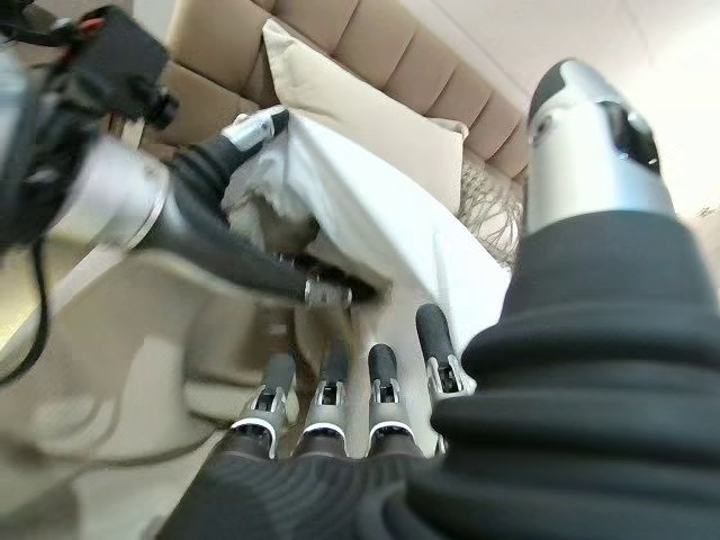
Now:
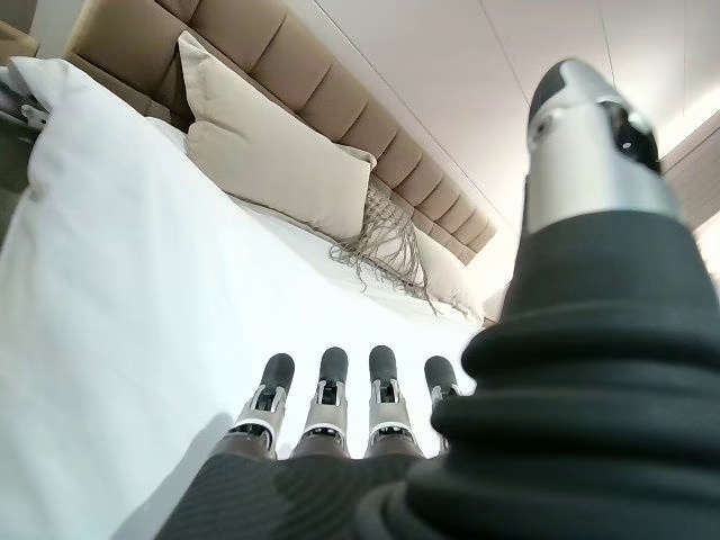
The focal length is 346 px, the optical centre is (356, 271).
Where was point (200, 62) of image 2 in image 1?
[286, 49]
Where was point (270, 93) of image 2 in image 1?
[353, 72]
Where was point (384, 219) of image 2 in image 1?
[484, 193]
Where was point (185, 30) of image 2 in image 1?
[268, 19]
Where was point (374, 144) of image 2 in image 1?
[464, 112]
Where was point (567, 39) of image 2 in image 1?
out of view
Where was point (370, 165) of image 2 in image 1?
[462, 136]
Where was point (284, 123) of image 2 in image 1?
[371, 100]
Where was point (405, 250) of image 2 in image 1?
[511, 226]
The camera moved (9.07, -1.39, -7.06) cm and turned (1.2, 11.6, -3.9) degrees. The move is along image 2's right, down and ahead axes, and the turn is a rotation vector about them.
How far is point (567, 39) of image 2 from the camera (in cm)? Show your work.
Same point in image 1: out of view, so can't triangulate
Depth by eye ~ 150.3 cm
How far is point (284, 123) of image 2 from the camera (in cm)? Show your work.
Same point in image 1: (371, 100)
Lens distortion: small
Corrected for the turn = (371, 100) rotated by (-1.2, -11.6, 3.9) degrees = (312, 107)
Parallax in x = 312 - 284 = 28 px
Pixels from centre = 312 - 356 = -44 px
Depth = (focal length * move right - pixels from centre * move ahead) / parallax = (346 * 9.07 - (-44) * (-7.06)) / 28 = (3138.22 - 310.64) / 28 = 2827.58 / 28 = 101.0 cm
